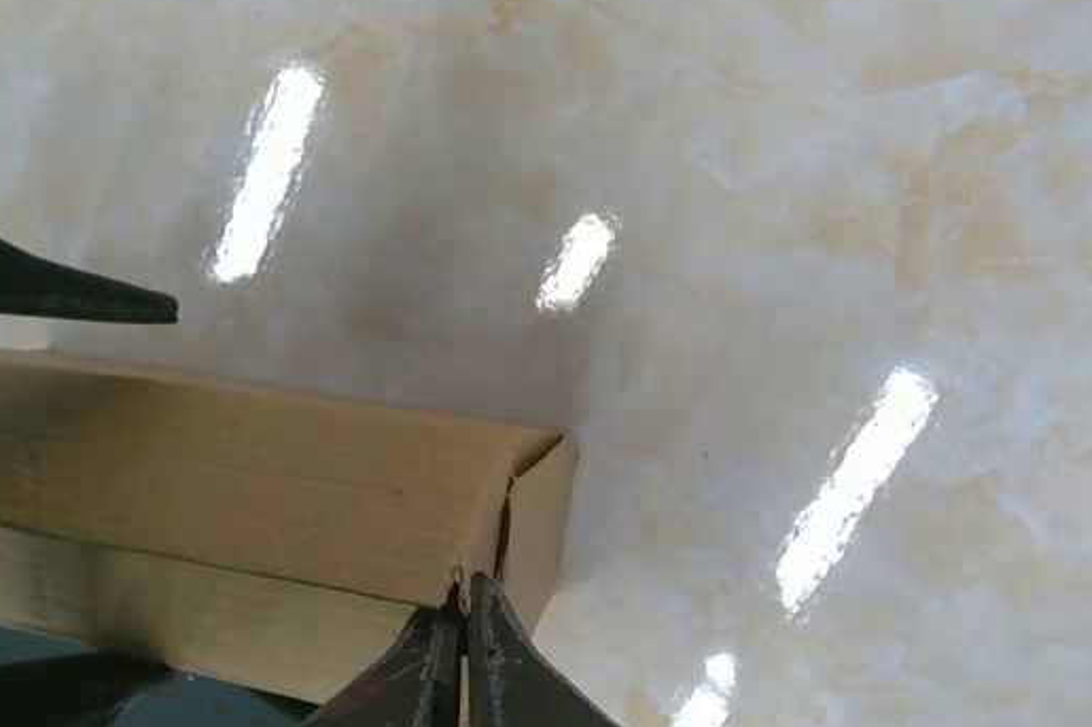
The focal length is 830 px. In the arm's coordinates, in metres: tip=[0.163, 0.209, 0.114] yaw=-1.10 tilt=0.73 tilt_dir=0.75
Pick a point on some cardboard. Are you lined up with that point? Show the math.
Cardboard: pixel (230, 530)
Where the gripper would land if it went straight down: (506, 549)
Error right in the picture ≈ -0.034 m
Error up in the picture ≈ 0.014 m
Picture right, in the arm's axes = (cos(yaw), sin(yaw)) = (cos(-1.10), sin(-1.10)) = (0.454, -0.891)
Picture up, in the arm's axes = (-sin(yaw), cos(yaw)) = (0.891, 0.454)
Move = error right · picture right + error up · picture up = -0.034 · (0.454, -0.891) + 0.014 · (0.891, 0.454) = (-0.003, 0.037) m
Goal = tip + move = (0.163, 0.209) + (-0.003, 0.037) = (0.160, 0.246) m
Distance to move = √((-0.003)² + 0.037²) = 0.037 m
Lined up (within 0.02 m)? 0.037 ≥ 0.02, so no
